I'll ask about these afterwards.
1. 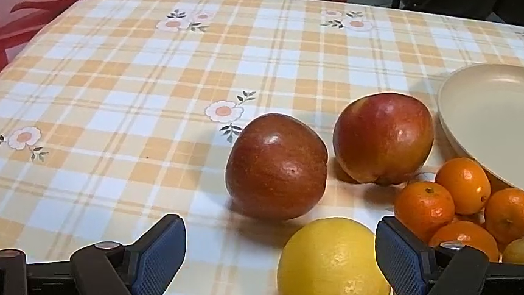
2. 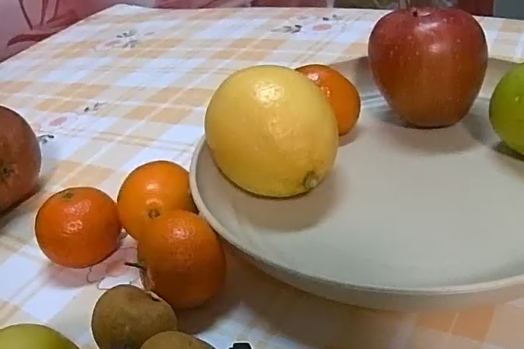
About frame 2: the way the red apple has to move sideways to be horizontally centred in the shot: left.
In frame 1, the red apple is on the right.
